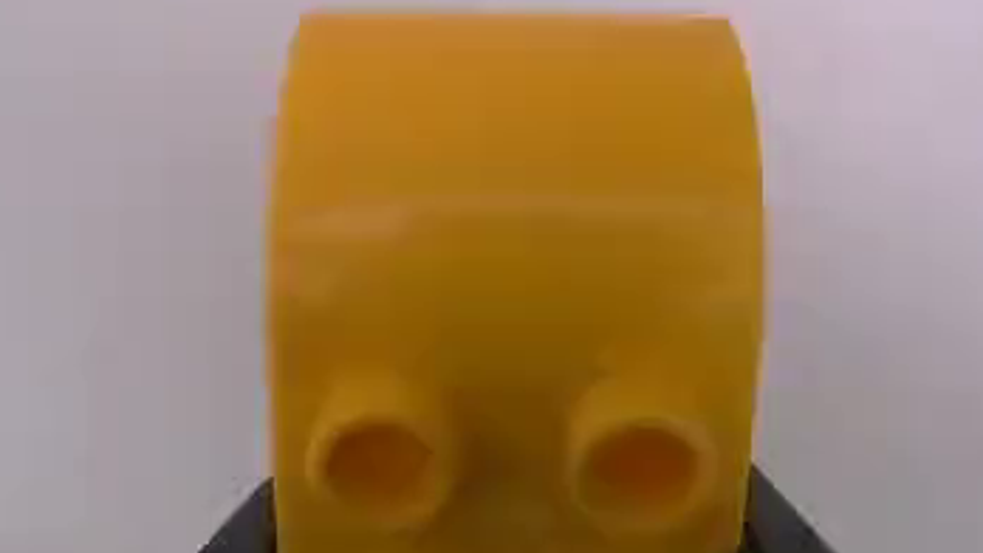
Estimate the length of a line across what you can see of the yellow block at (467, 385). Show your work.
True size ≈ 3.2 cm
Endpoints: (269, 385), (755, 385)
Size in pixels = 755 − 269 = 486 px
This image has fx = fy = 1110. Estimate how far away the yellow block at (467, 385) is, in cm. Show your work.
Distance = focal length × true size ÷ size in pixels = 1110 × 3.2 ÷ 486 = 7.3 cm
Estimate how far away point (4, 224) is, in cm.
22.8
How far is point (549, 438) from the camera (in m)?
0.072
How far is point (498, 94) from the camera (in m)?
0.076
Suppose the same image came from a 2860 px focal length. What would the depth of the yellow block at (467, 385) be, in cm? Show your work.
Distance = focal length × true size ÷ size in pixels = 2860 × 3.2 ÷ 486 = 18.8 cm
